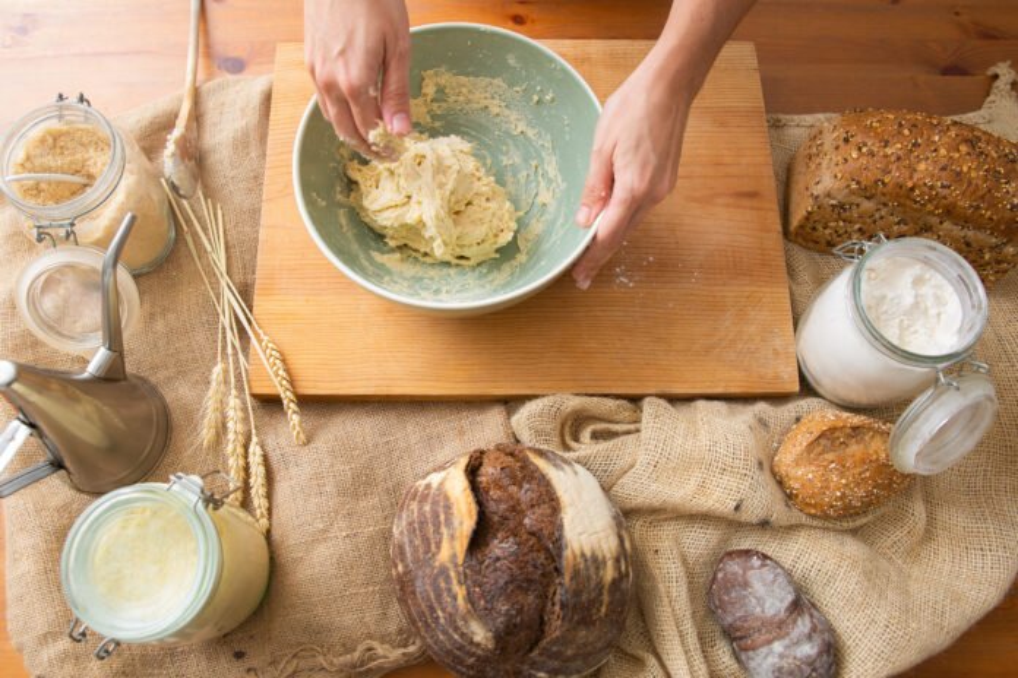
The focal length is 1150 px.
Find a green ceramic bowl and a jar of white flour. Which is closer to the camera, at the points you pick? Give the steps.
Green ceramic bowl: pixel (503, 155), depth ≈ 99.5 cm
Jar of white flour: pixel (904, 347), depth ≈ 86.2 cm
Compare the depths: 86.2 < 99.5
Closer to the camera: jar of white flour
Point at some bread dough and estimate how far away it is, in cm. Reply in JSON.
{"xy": [432, 199], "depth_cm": 90.0}
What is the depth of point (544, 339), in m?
0.937
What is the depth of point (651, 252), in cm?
95.8
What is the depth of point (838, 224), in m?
0.945
